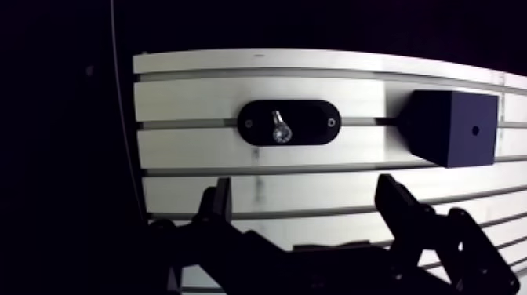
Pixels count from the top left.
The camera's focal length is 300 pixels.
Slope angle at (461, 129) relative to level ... 1 deg
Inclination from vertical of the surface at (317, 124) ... 83 deg
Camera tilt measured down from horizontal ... 80 deg
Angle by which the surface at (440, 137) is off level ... 88 deg
